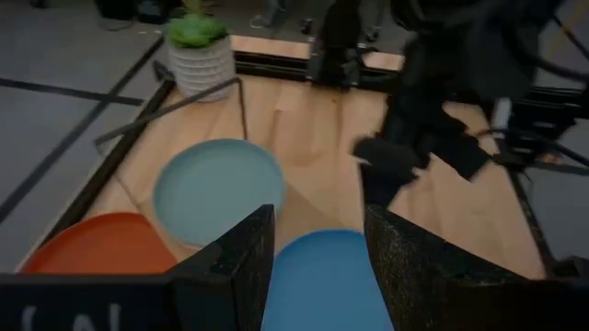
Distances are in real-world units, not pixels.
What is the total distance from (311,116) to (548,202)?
0.48 metres

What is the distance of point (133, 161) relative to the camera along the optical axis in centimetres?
53.4

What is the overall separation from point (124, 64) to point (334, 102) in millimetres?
2098

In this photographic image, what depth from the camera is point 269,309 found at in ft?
1.05

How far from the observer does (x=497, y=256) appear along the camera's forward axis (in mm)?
465

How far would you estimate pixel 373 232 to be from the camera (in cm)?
9.5

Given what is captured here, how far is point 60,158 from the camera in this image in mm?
1589

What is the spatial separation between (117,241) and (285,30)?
2.36 metres

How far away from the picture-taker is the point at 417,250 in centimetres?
6.9

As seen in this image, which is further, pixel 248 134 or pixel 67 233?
pixel 248 134

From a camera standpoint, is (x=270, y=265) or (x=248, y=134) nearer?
(x=270, y=265)

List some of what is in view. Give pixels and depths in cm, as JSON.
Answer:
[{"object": "light teal plate", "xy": [216, 188], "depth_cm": 43.8}, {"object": "blue plate", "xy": [321, 281], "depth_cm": 35.1}]

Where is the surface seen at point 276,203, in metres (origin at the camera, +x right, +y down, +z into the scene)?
(-0.028, 0.049, 0.416)

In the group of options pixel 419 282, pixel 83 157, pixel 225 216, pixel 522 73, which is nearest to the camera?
pixel 419 282

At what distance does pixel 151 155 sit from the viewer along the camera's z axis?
1.792ft

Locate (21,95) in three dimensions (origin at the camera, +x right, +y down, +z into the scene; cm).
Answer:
(-175.8, -47.0, 188.4)

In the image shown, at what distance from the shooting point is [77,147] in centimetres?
164.4

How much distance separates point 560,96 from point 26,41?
10.550 ft
